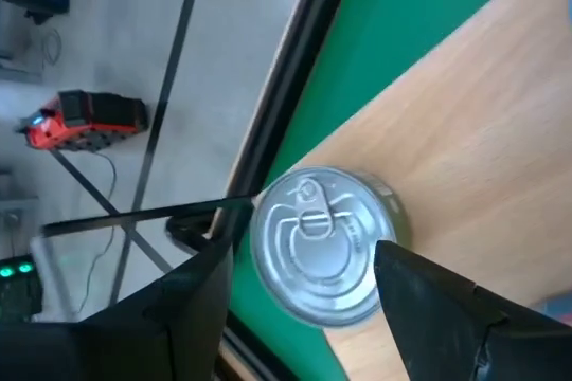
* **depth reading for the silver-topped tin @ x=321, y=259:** 0.189 m
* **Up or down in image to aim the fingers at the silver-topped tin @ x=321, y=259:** down
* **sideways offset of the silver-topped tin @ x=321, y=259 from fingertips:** right: 0.015 m
